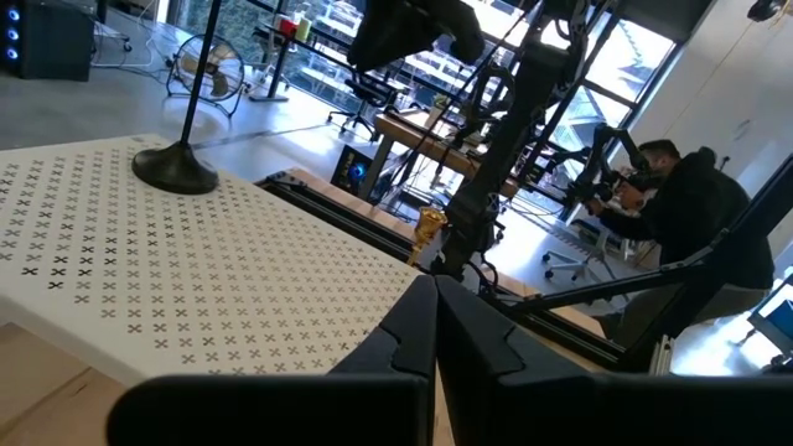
Relative to the jaws, the side-to-side position of the white perforated board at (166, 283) is 15.5 cm left.
The forward offset of the white perforated board from the gripper's fingertips along the approach axis is 12.4 cm.
